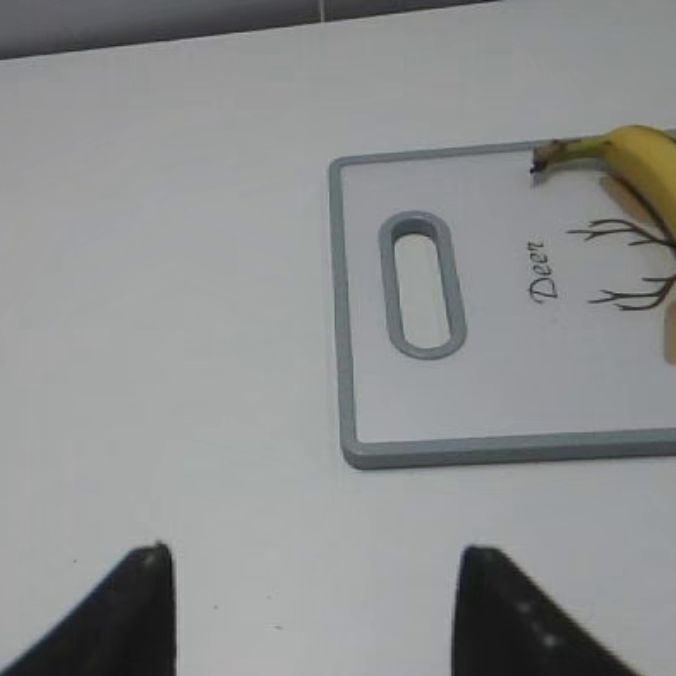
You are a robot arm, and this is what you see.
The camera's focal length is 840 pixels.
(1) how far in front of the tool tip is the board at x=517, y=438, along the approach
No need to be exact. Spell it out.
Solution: twenty-six centimetres
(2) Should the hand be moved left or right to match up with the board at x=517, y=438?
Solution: right
